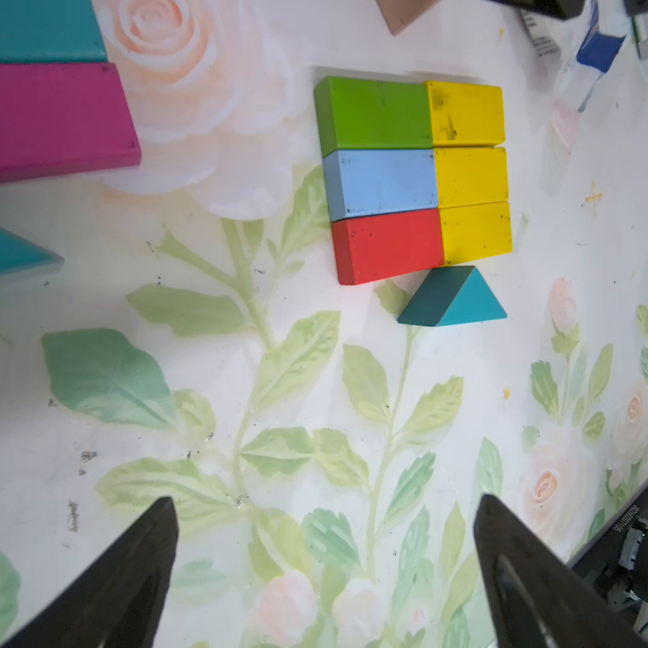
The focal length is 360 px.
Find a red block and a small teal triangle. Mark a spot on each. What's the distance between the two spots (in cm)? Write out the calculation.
Red block: pixel (386, 244), depth ≈ 18.4 cm
Small teal triangle: pixel (461, 301), depth ≈ 19.1 cm
Gap in the image plane ≈ 4.8 cm
Depth gap = 19.1 - 18.4 = 0.7 cm
Total distance = sqrt(gap in the image plane^2 + depth gap^2) = sqrt(4.8^2 + 0.7^2) = 4.9 cm
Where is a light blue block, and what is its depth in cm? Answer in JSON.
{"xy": [382, 183], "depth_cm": 18.0}
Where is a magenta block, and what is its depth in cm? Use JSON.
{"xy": [2, 117], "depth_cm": 11.1}
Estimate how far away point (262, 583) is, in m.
0.177
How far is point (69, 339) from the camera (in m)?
0.134
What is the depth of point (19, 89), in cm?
11.2
